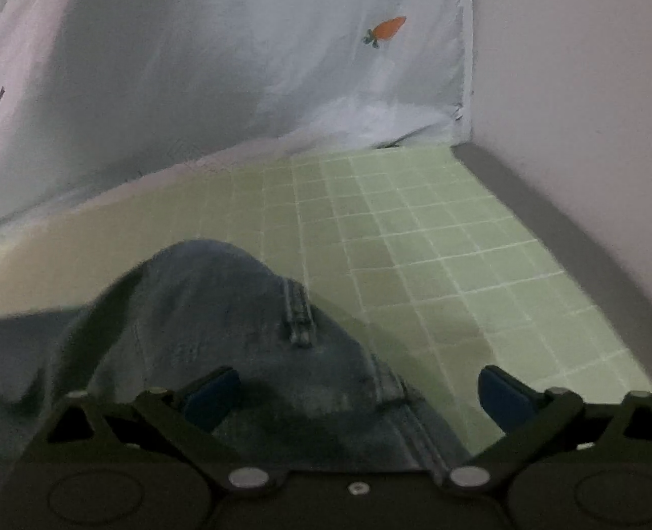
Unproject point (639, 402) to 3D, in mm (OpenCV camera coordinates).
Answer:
(74, 33, 62)

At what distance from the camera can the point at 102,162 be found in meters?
0.462

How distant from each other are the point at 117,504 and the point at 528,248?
0.302m

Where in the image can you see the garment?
[213, 309]

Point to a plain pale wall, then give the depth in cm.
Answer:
(608, 102), 21.5 cm

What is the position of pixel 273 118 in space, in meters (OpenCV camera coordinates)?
(-0.074, -0.198, 0.479)

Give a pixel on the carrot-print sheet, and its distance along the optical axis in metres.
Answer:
[228, 66], 0.425 metres

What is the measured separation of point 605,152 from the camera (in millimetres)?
233

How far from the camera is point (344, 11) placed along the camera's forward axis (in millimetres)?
398

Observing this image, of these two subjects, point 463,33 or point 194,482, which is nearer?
point 194,482

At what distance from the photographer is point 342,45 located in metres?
0.427

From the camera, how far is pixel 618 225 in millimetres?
233

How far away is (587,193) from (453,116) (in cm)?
25.8

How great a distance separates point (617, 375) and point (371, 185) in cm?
28.6

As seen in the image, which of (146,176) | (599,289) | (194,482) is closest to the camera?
(194,482)

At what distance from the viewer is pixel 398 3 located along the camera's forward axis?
39.2 cm

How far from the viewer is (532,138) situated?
33.3 centimetres

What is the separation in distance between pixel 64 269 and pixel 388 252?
1.088 ft

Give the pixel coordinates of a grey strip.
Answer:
(532, 198)

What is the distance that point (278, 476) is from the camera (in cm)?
5.5

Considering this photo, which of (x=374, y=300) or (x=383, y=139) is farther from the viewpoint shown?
(x=383, y=139)
